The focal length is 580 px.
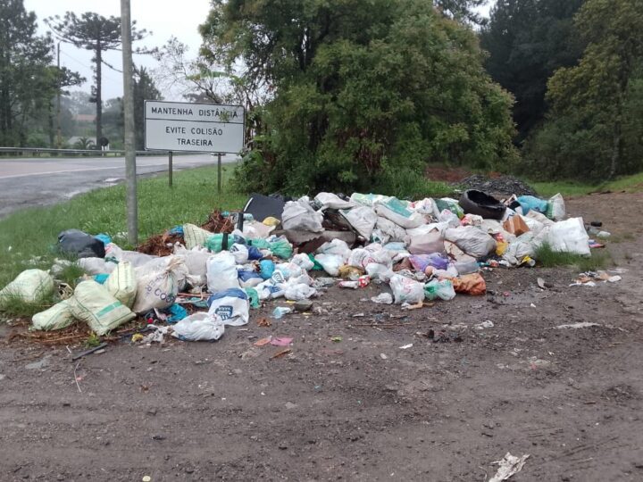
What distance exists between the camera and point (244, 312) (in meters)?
5.00

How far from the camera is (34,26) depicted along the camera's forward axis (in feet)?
150

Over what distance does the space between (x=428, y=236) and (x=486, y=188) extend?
1180cm

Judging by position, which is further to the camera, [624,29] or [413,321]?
[624,29]

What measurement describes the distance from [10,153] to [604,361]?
3057 centimetres

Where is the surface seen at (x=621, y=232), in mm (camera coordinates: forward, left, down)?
(9820, -5063, -143)

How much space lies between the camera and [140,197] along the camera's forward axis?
11492 mm

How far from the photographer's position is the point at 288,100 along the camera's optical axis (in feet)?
35.5

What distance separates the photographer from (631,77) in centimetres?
2786

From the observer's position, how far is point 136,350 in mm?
4340

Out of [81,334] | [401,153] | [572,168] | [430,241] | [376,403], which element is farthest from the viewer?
[572,168]

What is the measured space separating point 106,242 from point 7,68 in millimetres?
41836

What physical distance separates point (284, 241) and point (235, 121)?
16.7ft

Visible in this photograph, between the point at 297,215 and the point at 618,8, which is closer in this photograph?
the point at 297,215

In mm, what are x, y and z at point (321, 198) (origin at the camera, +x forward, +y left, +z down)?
(8273, 6, -604)

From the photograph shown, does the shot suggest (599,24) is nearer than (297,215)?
No

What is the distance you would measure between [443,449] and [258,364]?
5.02 feet

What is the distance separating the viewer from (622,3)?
25062 mm

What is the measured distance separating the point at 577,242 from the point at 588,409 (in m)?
4.47

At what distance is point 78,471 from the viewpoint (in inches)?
110

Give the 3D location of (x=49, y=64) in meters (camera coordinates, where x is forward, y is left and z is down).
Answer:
(46.09, 21.57, -13.99)

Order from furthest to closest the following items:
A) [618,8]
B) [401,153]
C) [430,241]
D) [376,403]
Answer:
[618,8], [401,153], [430,241], [376,403]

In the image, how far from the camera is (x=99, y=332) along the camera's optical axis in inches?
178
